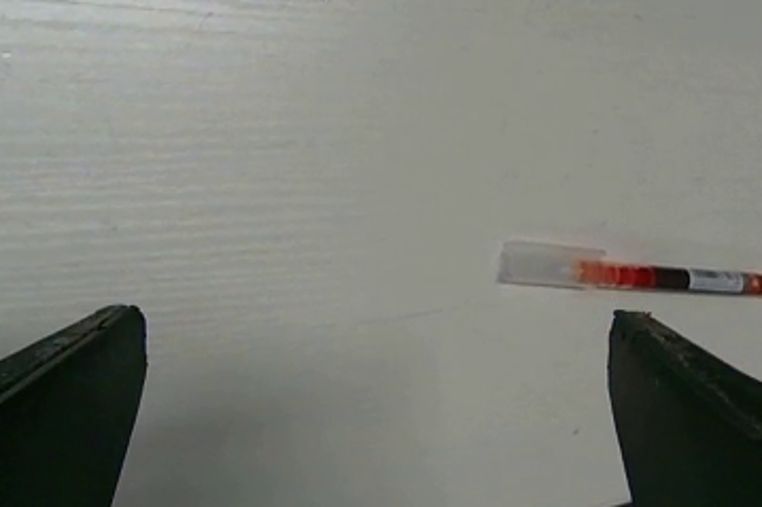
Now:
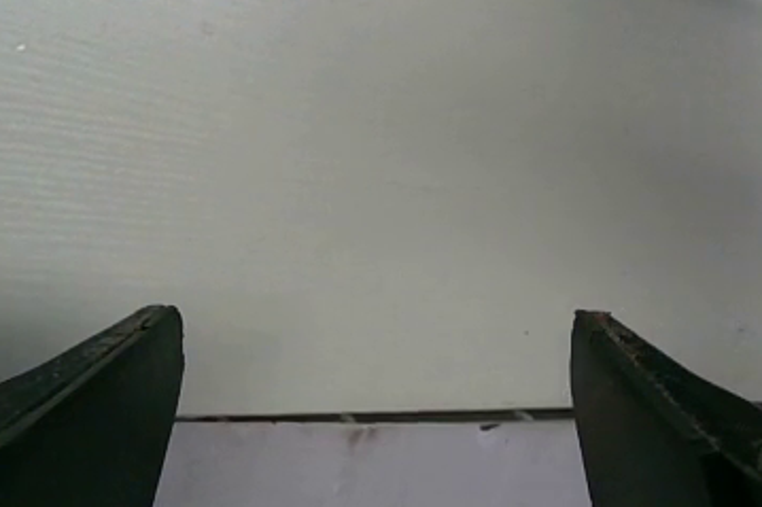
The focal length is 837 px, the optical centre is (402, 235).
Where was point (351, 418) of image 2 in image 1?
out of view
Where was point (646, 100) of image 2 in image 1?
[657, 142]
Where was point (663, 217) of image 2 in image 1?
[713, 262]
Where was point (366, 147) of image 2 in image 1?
[325, 294]
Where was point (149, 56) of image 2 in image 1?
[51, 273]
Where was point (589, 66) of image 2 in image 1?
[574, 127]
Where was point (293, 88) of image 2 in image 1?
[224, 257]
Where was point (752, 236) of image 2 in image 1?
out of view
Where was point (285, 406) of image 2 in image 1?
out of view
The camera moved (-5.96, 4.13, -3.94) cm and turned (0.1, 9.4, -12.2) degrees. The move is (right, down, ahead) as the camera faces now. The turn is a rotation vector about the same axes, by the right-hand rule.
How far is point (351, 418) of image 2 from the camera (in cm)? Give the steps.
Match in image 1: out of view, so can't triangulate
Depth by eye: about 33.4 cm
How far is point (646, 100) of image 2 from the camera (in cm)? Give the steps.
Match in image 1: (657, 142)
Lens distortion: small
Without the rotation = (657, 142) rotated by (-0.1, -9.4, 12.2) degrees = (527, 187)
Disparity in x = 527 - 646 = -119 px
Pixels from centre = 527 - 402 = 125 px
Depth = (focal length * move right - pixels from centre * move ahead) / disparity = (837 * (-5.96) - 125 * (-3.94)) / (-119) = (-4988.52 - (-492.5)) / (-119) = -4496.02 / (-119) = 37.8 cm
